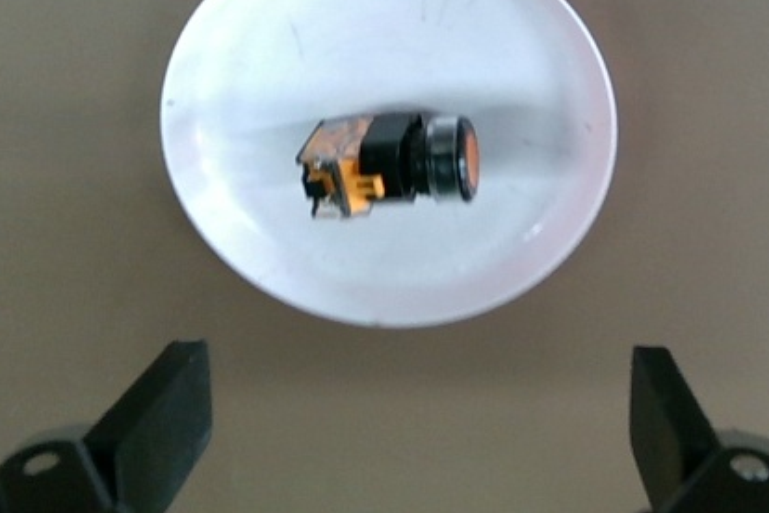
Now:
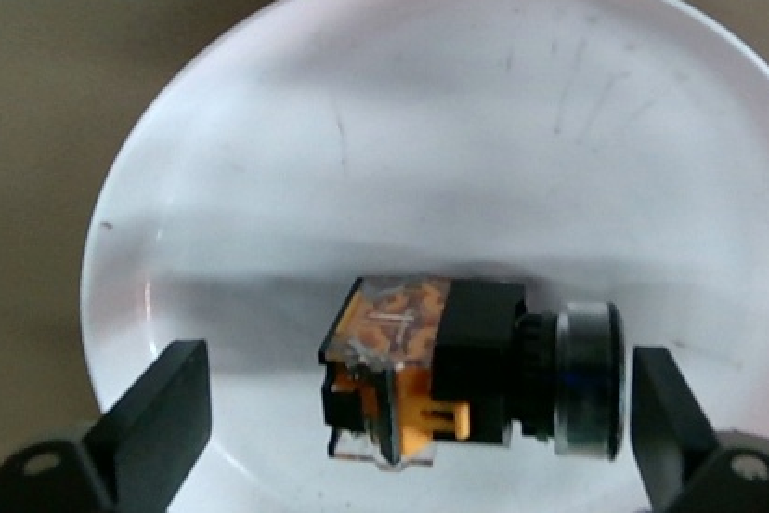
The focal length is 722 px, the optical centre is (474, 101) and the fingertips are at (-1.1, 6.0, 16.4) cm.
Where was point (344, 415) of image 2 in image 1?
[316, 192]
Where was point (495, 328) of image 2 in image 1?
[394, 134]
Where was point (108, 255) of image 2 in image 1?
[174, 121]
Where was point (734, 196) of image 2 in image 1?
[540, 47]
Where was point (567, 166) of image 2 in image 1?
[433, 39]
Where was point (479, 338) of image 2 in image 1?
[385, 141]
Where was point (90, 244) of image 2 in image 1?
[162, 116]
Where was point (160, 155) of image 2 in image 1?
[193, 61]
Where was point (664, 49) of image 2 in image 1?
out of view
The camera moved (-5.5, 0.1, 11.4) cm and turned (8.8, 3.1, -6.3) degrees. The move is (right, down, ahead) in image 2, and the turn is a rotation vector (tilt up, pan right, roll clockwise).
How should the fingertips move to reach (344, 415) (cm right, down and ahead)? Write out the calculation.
In image 1: (316, 192)
Lens distortion: small
With the camera's turn undone = (316, 192) rotated by (-8.8, -3.1, 6.3) degrees = (253, 289)
Parallax in y = 289 - 415 = -126 px
Pixels from centre = 289 - 101 = 188 px
Depth = (focal length * move down - pixels from centre * move ahead) / parallax = (722 * 0.1 - 188 * 11.4) / (-126) = (72.2 - 2143.2) / (-126) = -2071 / (-126) = 16.4 cm
Right of the camera = (x - centre x) * depth / focal length = (344 - 474) * 16.4 / 722 = -3.0 cm
Down from the camera = (y - centre y) * depth / focal length = (415 - 101) * 16.4 / 722 = 7.1 cm
From the fingertips = (right, down, depth) - fingertips = (-3.0, 7.1, 16.4) - (-1.1, 6.0, 16.4) = (-1.9, 1.1, 0.0) cm
Is that point where the fingertips would close? maybe
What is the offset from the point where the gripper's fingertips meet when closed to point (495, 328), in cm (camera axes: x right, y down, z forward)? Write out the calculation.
In image 1: (394, 134)
Lens distortion: small
With the camera's turn undone = (394, 134) rotated by (-8.8, -3.1, 6.3) degrees = (343, 236)
Parallax in x = 343 - 495 = -152 px
Pixels from centre = 343 - 474 = -131 px
Depth = (focal length * move right - pixels from centre * move ahead) / parallax = (722 * (-5.5) - (-131) * 11.4) / (-152) = (-3971 - (-1493.4)) / (-152) = -2477.6 / (-152) = 16.3 cm
Right of the camera = (x - centre x) * depth / focal length = (495 - 474) * 16.3 / 722 = 0.5 cm
Down from the camera = (y - centre y) * depth / focal length = (328 - 101) * 16.3 / 722 = 5.1 cm
From the fingertips = (right, down, depth) - fingertips = (0.5, 5.1, 16.3) - (-1.1, 6.0, 16.4) = (1.6, -0.9, -0.1) cm
Is that point where the fingertips would close? yes
